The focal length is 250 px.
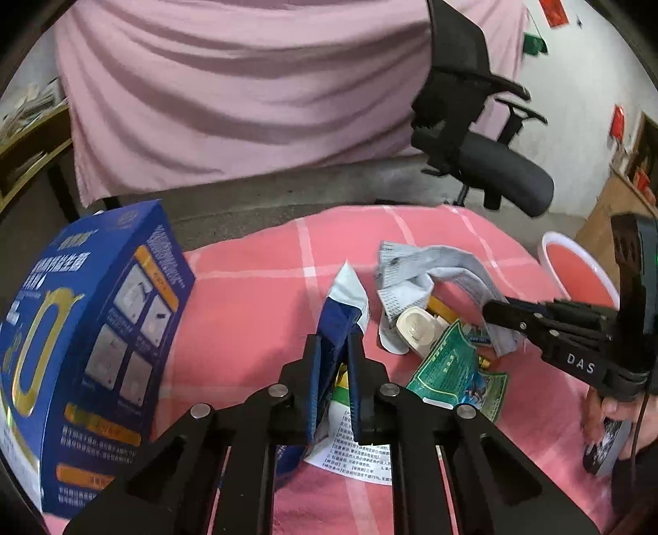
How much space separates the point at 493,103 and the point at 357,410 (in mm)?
1274

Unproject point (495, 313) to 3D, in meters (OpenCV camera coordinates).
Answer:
(0.122, 0.026, 0.156)

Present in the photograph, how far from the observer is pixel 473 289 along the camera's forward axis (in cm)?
17.5

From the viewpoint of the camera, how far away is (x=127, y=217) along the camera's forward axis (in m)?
0.108

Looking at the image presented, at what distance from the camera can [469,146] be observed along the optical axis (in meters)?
0.510

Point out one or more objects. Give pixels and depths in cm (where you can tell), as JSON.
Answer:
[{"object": "printed leaflet", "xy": [354, 449]}, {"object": "blue-and-white pouch", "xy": [344, 313], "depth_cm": 13.1}]

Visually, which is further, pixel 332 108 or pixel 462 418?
pixel 332 108

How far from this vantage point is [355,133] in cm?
81.0

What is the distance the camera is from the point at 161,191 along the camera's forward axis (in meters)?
0.815

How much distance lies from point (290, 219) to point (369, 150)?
42.8cm

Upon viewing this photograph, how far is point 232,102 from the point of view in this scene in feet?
2.011

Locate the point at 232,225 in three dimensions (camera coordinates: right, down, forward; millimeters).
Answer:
(-405, -217, 982)

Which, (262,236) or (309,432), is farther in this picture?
(262,236)

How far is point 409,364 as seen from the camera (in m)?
0.150

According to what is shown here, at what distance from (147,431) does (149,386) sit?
0.090ft

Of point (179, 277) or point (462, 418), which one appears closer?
point (462, 418)

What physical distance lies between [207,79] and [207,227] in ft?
2.000

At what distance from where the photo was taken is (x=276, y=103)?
2.171 feet
